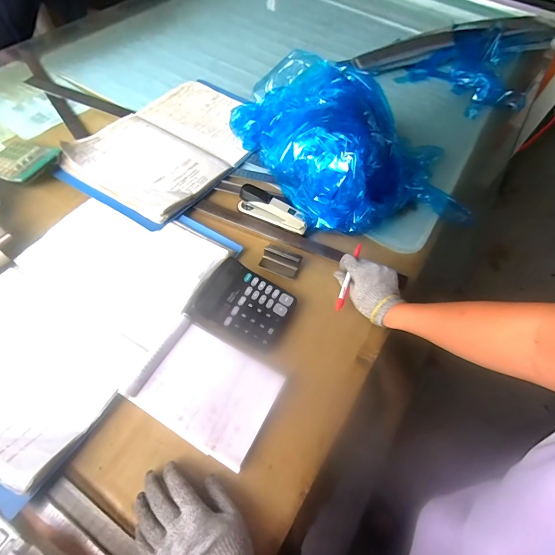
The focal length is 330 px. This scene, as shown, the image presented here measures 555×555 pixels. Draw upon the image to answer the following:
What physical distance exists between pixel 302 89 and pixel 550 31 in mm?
1246

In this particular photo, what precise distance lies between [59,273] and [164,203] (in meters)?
0.23

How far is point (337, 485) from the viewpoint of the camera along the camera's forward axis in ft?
2.46

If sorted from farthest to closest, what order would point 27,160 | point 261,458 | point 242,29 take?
point 242,29 > point 27,160 > point 261,458

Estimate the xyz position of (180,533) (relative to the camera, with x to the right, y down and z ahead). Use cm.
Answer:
(-10.9, 29.0, 37.0)

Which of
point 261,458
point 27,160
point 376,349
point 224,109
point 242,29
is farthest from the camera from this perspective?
point 242,29

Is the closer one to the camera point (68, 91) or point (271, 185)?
point (271, 185)

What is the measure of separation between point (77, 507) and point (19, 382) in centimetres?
20.1

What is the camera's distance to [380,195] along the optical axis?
0.61 m

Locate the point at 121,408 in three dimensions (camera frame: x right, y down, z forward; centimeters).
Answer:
(-23.5, 19.8, 49.3)

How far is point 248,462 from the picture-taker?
449 mm

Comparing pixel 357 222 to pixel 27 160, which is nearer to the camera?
pixel 357 222

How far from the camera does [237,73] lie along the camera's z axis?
1006 mm

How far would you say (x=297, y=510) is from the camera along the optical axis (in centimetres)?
43.0

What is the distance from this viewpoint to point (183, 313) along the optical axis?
52.6 centimetres

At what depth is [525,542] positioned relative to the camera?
201mm

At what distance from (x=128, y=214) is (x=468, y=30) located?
1252 millimetres

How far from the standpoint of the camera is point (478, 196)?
203.3 cm

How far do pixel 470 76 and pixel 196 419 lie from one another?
120.5cm

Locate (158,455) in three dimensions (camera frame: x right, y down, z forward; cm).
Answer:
(-16.5, 24.7, 45.2)

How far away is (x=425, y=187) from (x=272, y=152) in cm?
34.0

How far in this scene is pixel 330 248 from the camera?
64.2 centimetres
